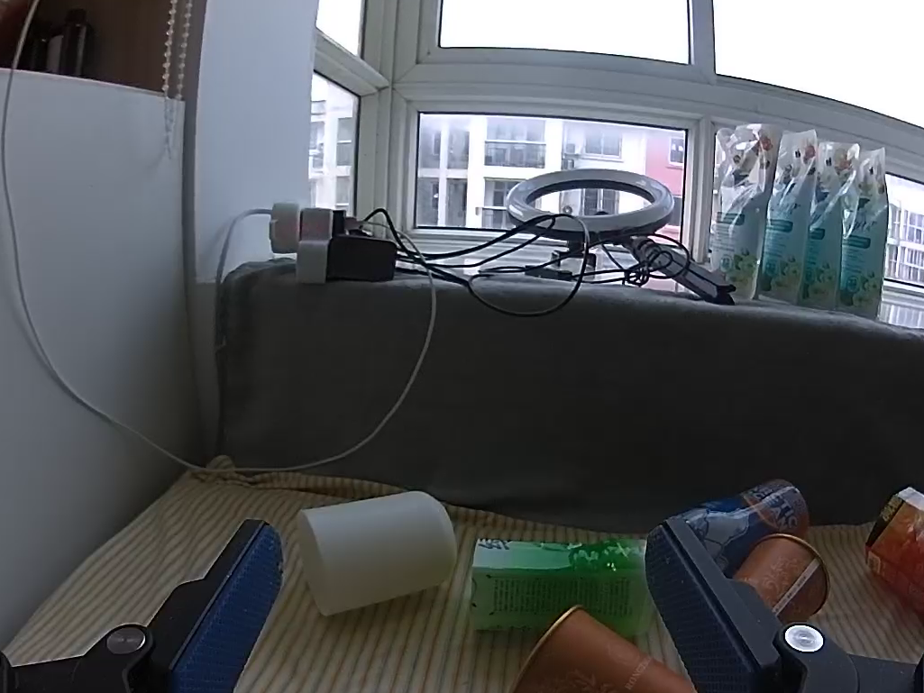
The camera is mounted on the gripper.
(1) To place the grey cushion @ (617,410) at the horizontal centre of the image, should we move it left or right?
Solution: left
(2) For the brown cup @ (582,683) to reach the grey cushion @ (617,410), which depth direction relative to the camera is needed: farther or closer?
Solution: farther
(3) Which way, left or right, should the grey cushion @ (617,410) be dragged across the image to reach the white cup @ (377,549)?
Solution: left
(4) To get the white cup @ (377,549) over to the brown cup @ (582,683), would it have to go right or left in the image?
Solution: right
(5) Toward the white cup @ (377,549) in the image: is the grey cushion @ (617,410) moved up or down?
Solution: down
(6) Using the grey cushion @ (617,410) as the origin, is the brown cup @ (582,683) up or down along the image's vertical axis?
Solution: down
